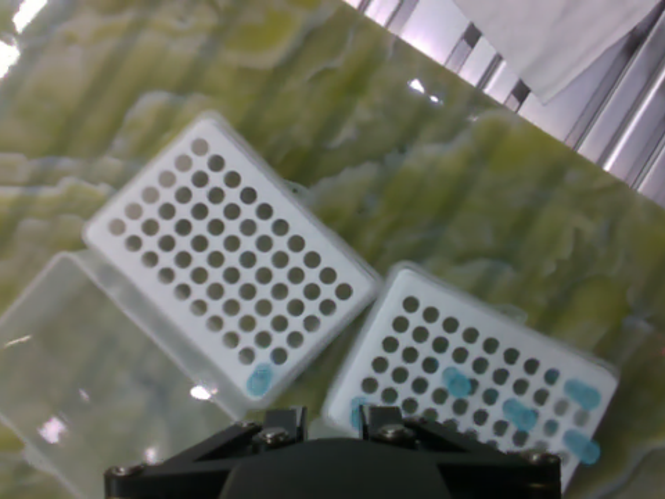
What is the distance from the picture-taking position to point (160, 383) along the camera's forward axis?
0.343 m

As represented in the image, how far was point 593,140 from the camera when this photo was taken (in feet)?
1.136

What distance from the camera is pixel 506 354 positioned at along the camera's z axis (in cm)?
29.1

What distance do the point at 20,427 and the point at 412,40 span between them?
299 mm

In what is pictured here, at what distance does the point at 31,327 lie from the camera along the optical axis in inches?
13.46

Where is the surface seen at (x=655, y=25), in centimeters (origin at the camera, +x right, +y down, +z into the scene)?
(18.0, -12.5, 34.6)

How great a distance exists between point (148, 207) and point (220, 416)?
0.414 ft

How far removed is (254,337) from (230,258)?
3.8 centimetres

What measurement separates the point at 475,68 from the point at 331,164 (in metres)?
0.096

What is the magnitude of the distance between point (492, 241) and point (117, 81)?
0.223 m

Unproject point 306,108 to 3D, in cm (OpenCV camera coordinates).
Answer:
(-1.4, -7.7, 34.3)

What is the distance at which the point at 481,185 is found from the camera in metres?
0.344

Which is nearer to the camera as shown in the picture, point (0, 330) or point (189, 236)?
point (189, 236)

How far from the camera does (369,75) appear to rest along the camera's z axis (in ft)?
1.125

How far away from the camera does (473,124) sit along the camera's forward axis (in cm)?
34.3

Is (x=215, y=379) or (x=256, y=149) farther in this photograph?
(x=256, y=149)

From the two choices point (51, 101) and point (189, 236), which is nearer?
point (189, 236)

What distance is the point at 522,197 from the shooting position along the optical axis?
344mm

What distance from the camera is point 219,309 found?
28.6cm

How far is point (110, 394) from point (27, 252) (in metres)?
0.088

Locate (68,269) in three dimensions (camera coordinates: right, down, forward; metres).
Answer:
(-0.142, 0.011, 0.342)
